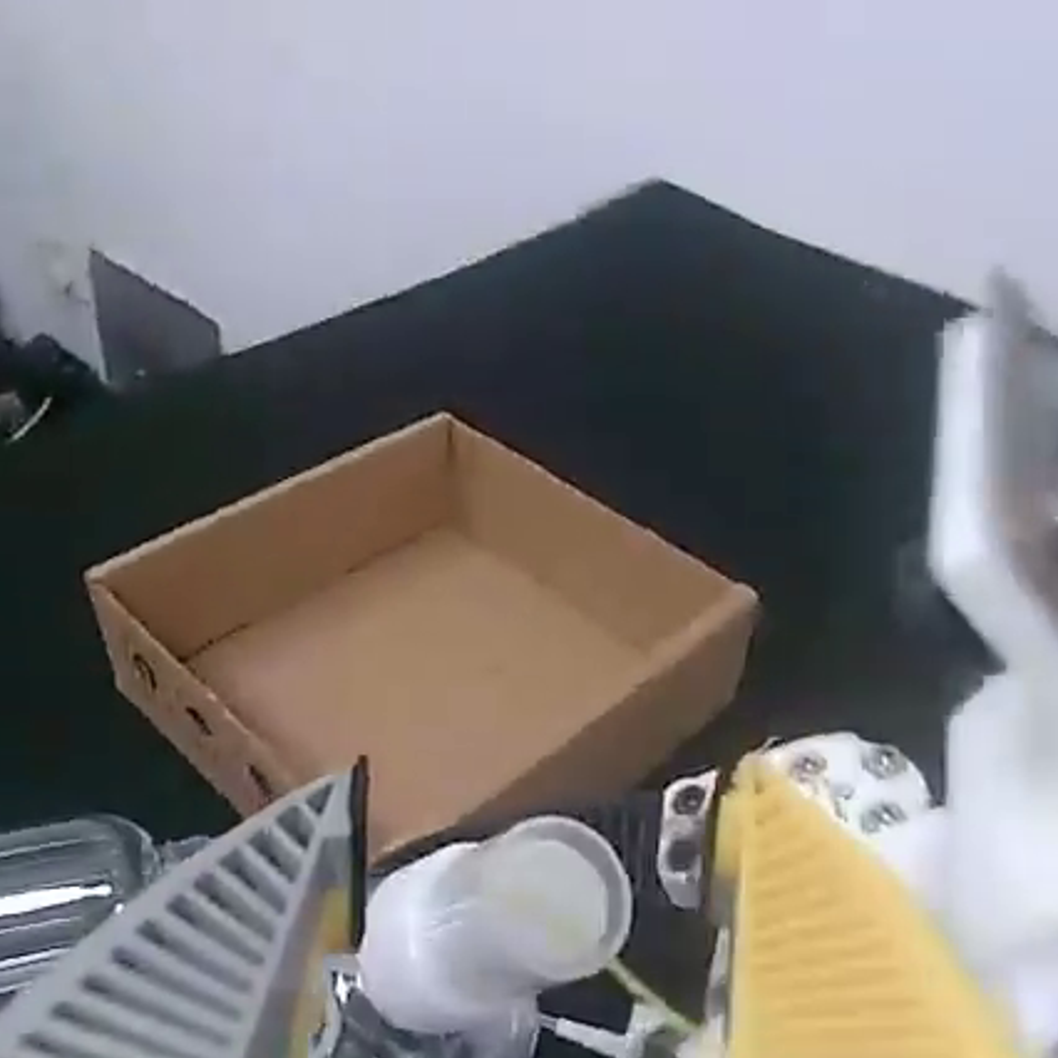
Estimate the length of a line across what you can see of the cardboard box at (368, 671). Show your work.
Real size ≈ 17.8 cm
Edge pixels: (186, 752), (663, 542)
Size in the image = √((663 - 186)² + (752 - 542)²) = 521 px
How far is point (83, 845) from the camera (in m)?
0.317
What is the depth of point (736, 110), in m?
0.687
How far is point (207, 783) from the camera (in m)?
0.375
